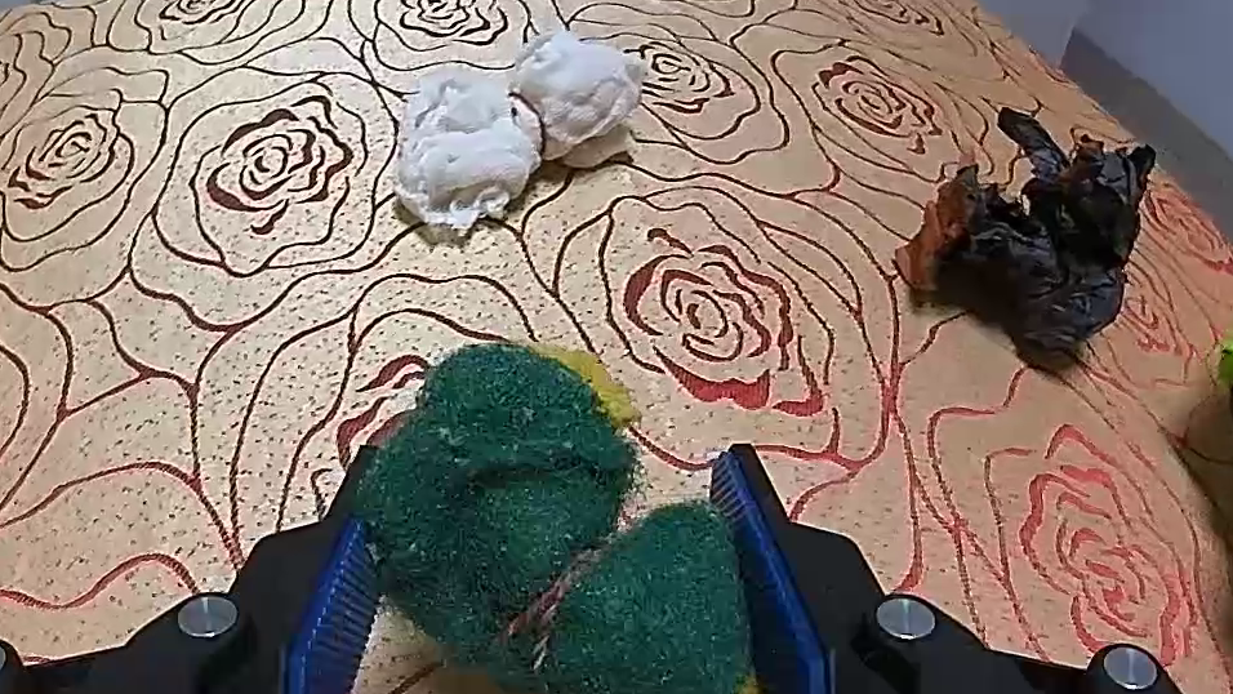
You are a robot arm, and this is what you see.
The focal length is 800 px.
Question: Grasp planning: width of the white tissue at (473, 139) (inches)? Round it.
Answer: about 2 inches

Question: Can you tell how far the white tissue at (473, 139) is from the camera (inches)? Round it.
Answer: about 10 inches

